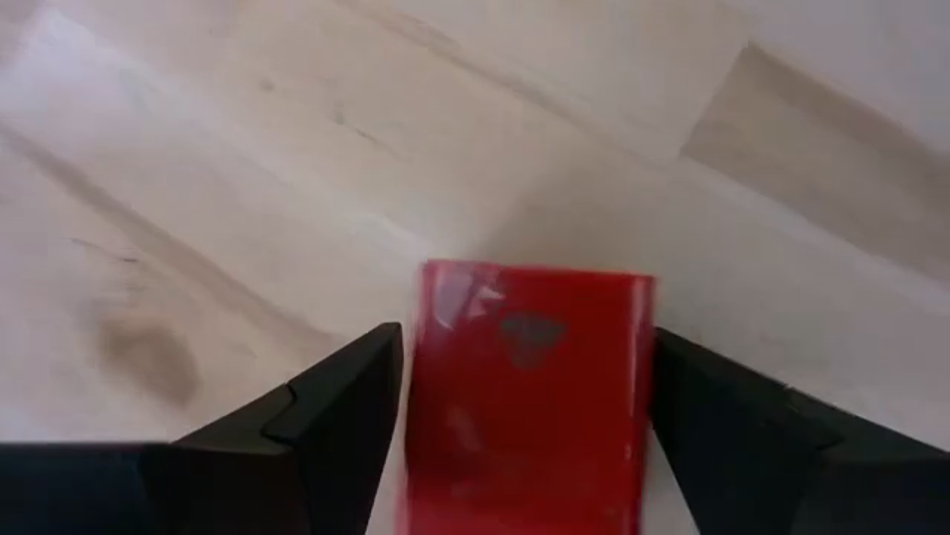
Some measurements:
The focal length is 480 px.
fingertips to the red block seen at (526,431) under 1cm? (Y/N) N
